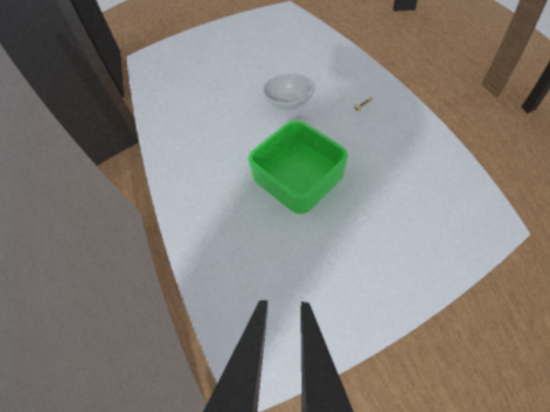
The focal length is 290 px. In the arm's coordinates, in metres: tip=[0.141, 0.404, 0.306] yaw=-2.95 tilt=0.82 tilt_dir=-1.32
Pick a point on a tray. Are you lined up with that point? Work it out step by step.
Tray: pixel (298, 166)
Spot straight below the gripper: (295, 337)
Error right in the image ≈ -0.002 m
Error up in the image ≈ 0.240 m
Image right, in the arm's axes = (cos(yaw), sin(yaw)) = (cos(-2.95), sin(-2.95)) = (-0.982, -0.190)
Image up, in the arm's axes = (-sin(yaw), cos(yaw)) = (0.190, -0.982)
Move = error right × image right + error up × image up = -0.002 × (-0.982, -0.190) + 0.240 × (0.190, -0.982) = (0.048, -0.235) m
Target = tip + move = (0.141, 0.404) + (0.048, -0.235) = (0.189, 0.169) m
Distance to move = √(0.048² + (-0.235)²) = 0.240 m
Lined up (within 0.02 m)? 0.240 ≥ 0.02, so no
